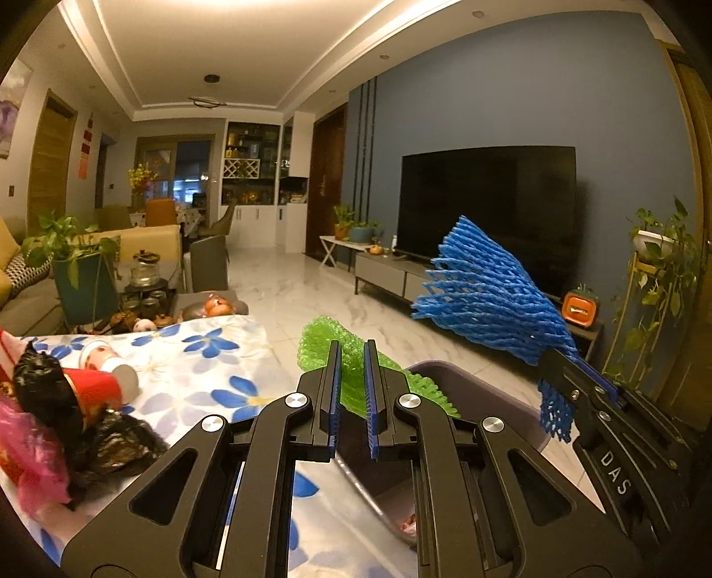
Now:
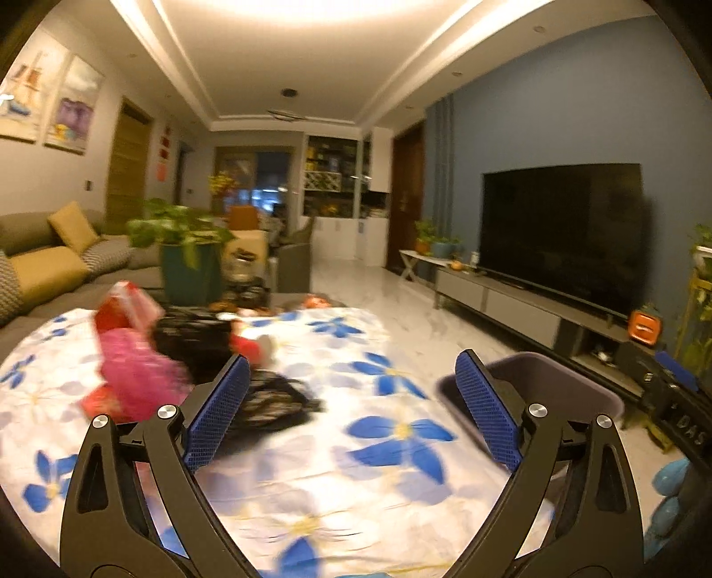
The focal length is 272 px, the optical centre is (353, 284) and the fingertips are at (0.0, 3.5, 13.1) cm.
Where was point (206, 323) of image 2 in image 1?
[39, 374]
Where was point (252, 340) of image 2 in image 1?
[109, 373]
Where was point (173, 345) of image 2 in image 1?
[25, 394]
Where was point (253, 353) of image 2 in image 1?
[108, 390]
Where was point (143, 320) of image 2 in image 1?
[13, 363]
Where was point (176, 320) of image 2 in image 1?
[24, 369]
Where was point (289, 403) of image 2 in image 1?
[136, 449]
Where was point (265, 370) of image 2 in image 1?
[116, 410]
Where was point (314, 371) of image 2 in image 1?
[172, 404]
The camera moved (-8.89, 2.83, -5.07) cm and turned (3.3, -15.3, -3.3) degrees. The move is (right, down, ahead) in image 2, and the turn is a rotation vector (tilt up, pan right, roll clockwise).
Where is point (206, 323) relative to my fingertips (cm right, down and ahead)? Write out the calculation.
Same point in image 1: (39, 374)
Lens distortion: too large to triangulate
Depth ~ 18.7 cm
Right of the camera ~ -11.4 cm
Down from the camera ~ 3.0 cm
Offset = (right, down, depth) - fingertips = (-11.4, 3.0, 18.7) - (0.0, 3.5, 13.1) = (-11.4, -0.5, 5.6) cm
Between the fingers? no
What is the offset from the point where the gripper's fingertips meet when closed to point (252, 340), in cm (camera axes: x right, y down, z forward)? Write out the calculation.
Same point in image 1: (109, 373)
Lens distortion: too large to triangulate
Depth ~ 29.2 cm
Right of the camera ~ -11.6 cm
Down from the camera ~ 6.4 cm
Offset = (right, down, depth) - fingertips = (-11.6, 6.4, 29.2) - (0.0, 3.5, 13.1) = (-11.6, 2.9, 16.1) cm
Between the fingers? no
